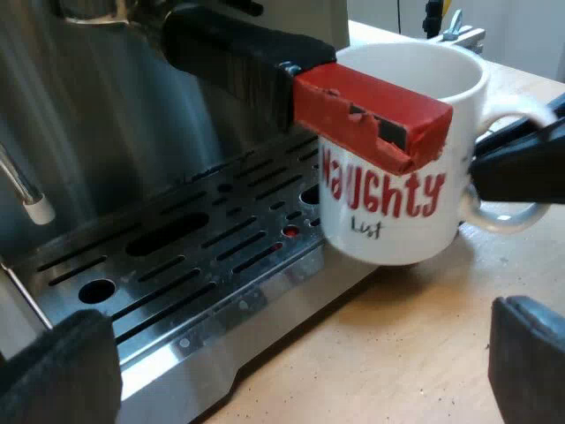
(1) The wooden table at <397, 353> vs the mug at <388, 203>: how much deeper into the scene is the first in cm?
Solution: 5.5
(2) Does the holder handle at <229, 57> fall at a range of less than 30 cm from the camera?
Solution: Yes
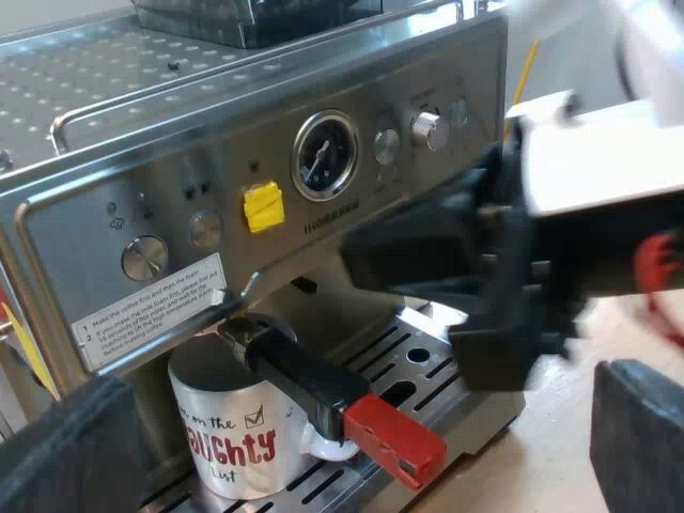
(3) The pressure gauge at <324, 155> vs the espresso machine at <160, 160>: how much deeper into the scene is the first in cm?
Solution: 6.2
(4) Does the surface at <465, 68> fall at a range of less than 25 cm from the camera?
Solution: No
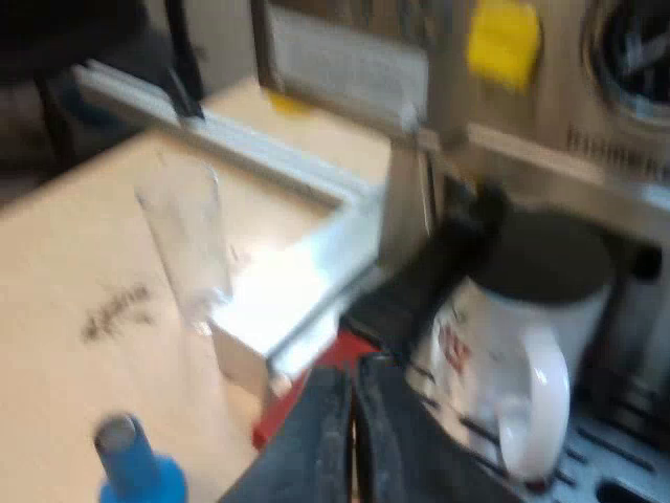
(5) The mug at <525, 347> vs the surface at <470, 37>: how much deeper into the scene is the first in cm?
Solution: 9.9
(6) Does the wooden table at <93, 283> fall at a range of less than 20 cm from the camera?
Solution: No
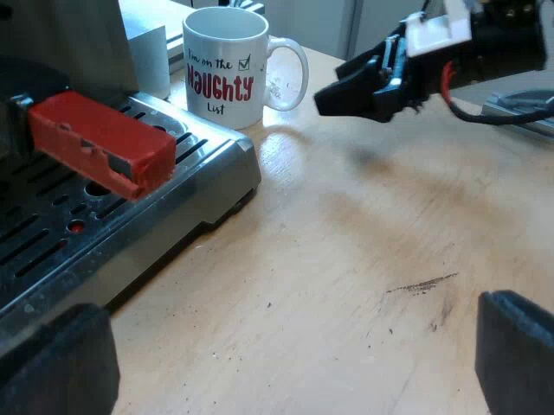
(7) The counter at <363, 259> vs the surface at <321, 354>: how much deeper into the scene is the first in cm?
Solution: 6.9
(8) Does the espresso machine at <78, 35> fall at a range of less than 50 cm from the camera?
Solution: Yes
